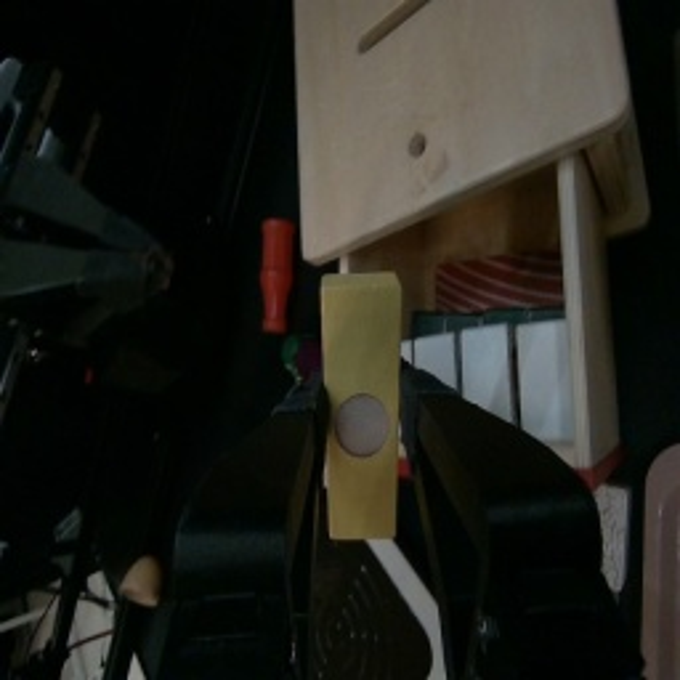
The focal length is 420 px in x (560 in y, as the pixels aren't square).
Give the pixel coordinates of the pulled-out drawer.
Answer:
[521, 341]

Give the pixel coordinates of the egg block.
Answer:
(362, 399)

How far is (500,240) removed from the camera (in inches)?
8.62

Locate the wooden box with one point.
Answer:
[452,107]
